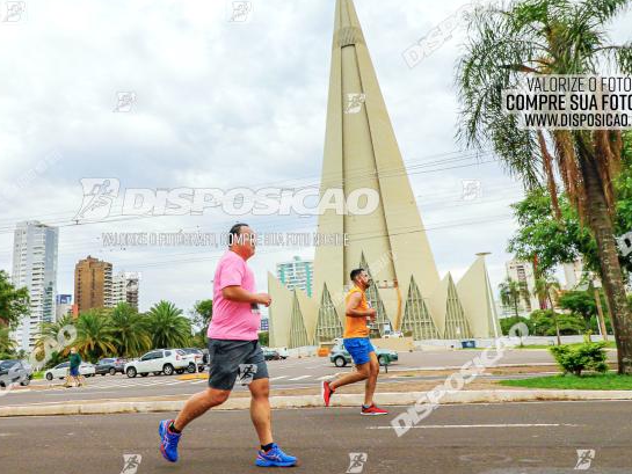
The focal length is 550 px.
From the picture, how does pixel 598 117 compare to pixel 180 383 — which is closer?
pixel 598 117

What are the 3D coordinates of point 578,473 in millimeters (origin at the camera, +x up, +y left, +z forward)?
(-1674, -1822, 4273)

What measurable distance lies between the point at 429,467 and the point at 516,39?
11.1m

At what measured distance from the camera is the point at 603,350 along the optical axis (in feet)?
43.9

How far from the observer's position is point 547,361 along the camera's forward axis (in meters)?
24.5

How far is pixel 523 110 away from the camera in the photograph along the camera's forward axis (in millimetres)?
13223

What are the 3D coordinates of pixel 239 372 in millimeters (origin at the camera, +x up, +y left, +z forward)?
(-1207, 695, 4911)

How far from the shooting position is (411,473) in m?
4.23

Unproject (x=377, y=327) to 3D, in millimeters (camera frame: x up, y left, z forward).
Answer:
(-12431, -8060, 78573)

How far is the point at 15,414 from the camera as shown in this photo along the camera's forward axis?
9.59m

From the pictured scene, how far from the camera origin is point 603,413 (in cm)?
758

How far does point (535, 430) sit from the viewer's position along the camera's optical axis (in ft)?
20.3

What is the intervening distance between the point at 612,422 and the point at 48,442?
6.36m

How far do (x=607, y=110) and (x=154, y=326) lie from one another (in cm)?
5326

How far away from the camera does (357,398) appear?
9.24 metres

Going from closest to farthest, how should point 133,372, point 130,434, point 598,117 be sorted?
point 130,434 → point 598,117 → point 133,372

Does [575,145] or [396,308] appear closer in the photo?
[575,145]

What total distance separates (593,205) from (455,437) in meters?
8.81

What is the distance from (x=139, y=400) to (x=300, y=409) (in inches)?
207

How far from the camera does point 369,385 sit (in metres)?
7.68

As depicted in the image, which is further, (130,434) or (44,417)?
(44,417)

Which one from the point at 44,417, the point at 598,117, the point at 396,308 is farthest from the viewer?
the point at 396,308

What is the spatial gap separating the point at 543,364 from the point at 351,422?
16.5 m
